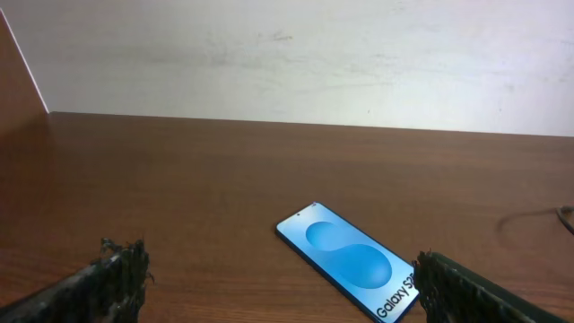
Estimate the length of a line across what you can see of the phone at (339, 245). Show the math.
True span ≈ 15.7 cm
Endpoints: (300, 211), (409, 308)
Span in the image = sqrt((409 - 300)^2 + (308 - 211)^2) = 146 px
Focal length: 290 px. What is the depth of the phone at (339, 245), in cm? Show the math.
Depth = focal length * true span / span in the image = 290 * 15.7 / 146 = 31.2 cm
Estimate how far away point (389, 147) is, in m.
0.541
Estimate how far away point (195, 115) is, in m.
0.622
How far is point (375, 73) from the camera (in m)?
0.560
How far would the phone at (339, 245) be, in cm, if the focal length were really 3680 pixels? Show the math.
Depth = focal length * true span / span in the image = 3680 * 15.7 / 146 = 395.7 cm
